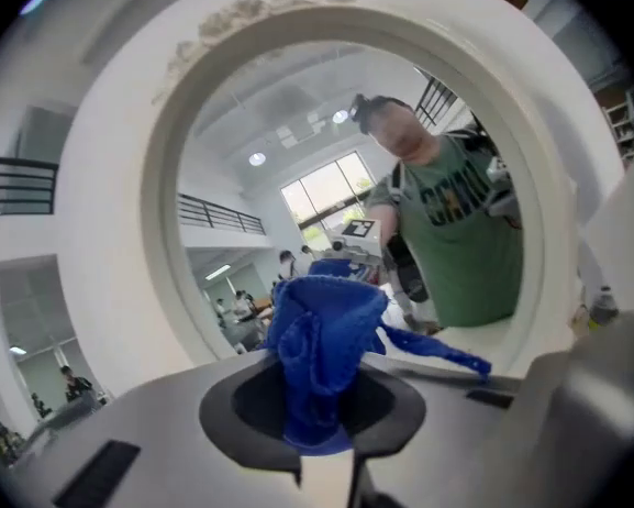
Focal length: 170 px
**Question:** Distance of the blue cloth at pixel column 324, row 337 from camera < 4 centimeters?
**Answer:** no

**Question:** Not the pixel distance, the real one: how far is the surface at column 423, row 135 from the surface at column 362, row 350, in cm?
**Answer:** 61.0 centimeters

